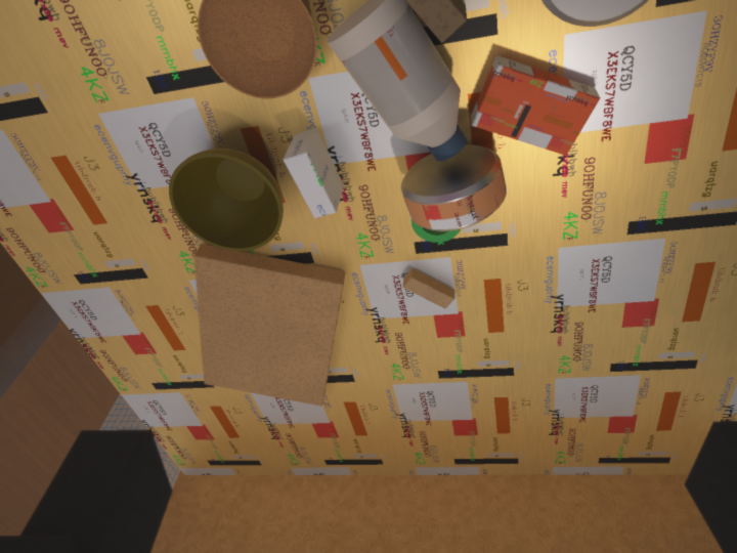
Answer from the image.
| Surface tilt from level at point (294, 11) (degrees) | 39° |
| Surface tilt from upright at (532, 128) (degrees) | 90° |
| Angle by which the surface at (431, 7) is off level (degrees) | 0° |
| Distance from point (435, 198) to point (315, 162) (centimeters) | 11 cm |
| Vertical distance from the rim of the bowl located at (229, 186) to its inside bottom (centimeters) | 5 cm |
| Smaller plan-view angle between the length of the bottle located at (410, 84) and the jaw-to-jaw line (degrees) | 55° |
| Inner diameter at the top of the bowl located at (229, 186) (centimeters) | 10 cm |
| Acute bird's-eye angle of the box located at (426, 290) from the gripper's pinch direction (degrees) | 31° |
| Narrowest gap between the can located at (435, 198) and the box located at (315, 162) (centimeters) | 6 cm |
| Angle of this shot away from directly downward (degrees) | 41° |
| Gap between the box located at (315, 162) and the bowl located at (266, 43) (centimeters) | 4 cm |
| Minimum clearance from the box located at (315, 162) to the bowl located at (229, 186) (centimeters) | 2 cm |
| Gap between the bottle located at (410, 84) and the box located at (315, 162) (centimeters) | 7 cm |
